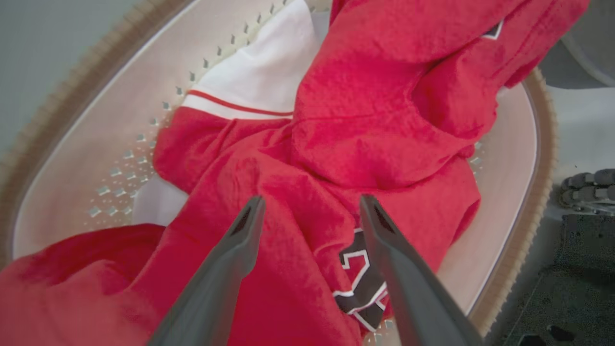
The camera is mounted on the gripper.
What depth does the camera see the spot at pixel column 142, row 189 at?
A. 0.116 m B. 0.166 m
B

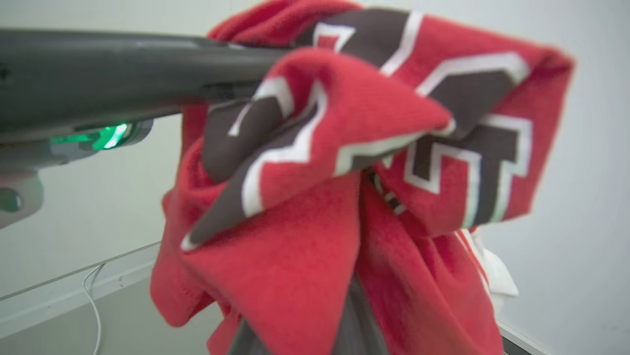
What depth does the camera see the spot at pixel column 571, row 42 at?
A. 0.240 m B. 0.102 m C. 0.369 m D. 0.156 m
C

